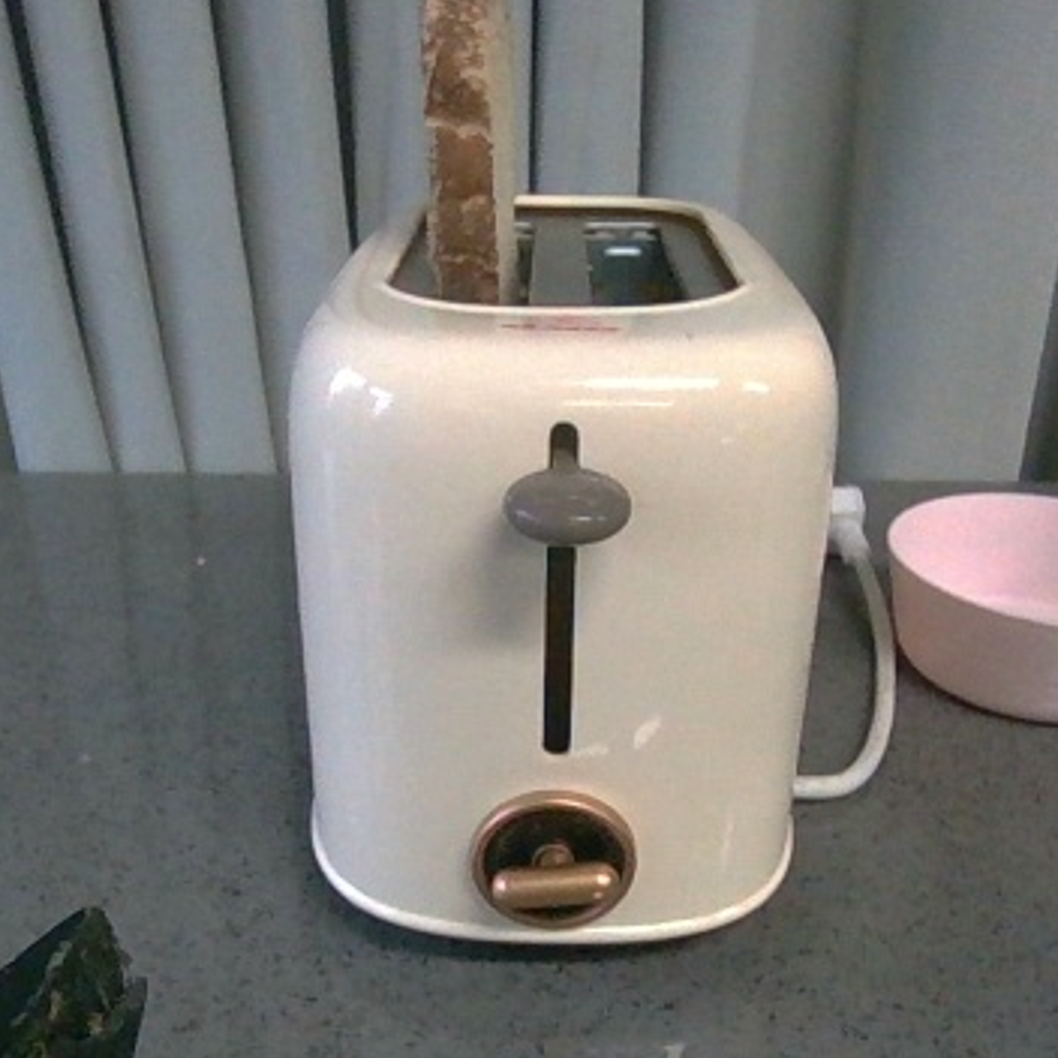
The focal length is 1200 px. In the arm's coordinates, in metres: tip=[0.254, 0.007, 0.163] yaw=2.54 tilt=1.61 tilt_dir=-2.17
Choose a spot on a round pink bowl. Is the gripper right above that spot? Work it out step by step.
Round pink bowl: pixel (1047, 641)
Spot straight below the gripper: below the image
Gap right in the image ≈ 0.175 m
Gap up in the image ≈ 0.270 m
Image right, in the arm's axes = (cos(yaw), sin(yaw)) = (cos(2.54), sin(2.54)) = (-0.824, 0.566)
Image up, in the arm's axes = (-sin(yaw), cos(yaw)) = (-0.566, -0.824)
Move = gap right × image right + gap up × image up = 0.175 × (-0.824, 0.566) + 0.270 × (-0.566, -0.824) = (-0.297, -0.123) m
New position = tip + move = (0.254, 0.007) + (-0.297, -0.123) = (-0.043, -0.116) m
Length of the move = √((-0.297)² + (-0.123)²) = 0.321 m
Lined up (within 0.02 m)? 0.321 ≥ 0.02, so no
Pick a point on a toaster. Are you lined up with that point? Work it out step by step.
Toaster: pixel (560, 497)
Spot straight below the gripper: below the image
Gap right in the image ≈ 0.004 m
Gap up in the image ≈ 0.134 m
Image right, in the arm's axes = (cos(yaw), sin(yaw)) = (cos(2.54), sin(2.54)) = (-0.824, 0.566)
Image up, in the arm's axes = (-sin(yaw), cos(yaw)) = (-0.566, -0.824)
Move = gap right × image right + gap up × image up = 0.004 × (-0.824, 0.566) + 0.134 × (-0.566, -0.824) = (-0.079, -0.108) m
New position = tip + move = (0.254, 0.007) + (-0.079, -0.108) = (0.175, -0.101) m
Length of the move = √((-0.079)² + (-0.108)²) = 0.134 m
Lined up (within 0.02 m)? 0.134 ≥ 0.02, so no
